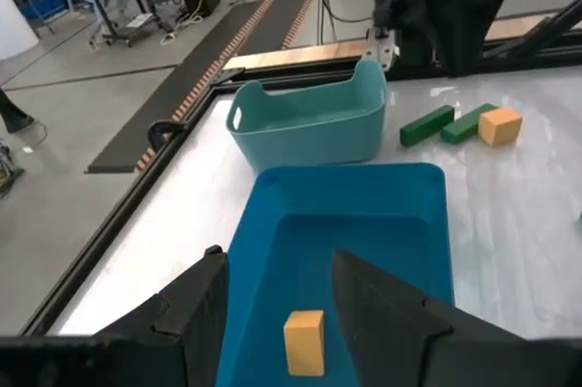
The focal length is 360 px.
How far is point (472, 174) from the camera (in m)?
0.40
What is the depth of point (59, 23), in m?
5.38
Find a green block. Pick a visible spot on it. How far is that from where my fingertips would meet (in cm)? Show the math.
Where the fingertips would meet: pixel (281, 263), depth ≈ 11.0 cm
Green block: pixel (427, 125), depth ≈ 45.8 cm
Forward = object depth - fingertip depth = 45.8 - 11.0 = 34.8 cm
Right of the fingertips ≈ 22.1 cm
Down from the fingertips ≈ -11.6 cm
Straight-line distance = sqrt(forward^2 + right^2 + down^2) = sqrt(34.8^2 + 22.1^2 + (-11.6)^2) = 42.8 cm
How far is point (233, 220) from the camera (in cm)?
45.9
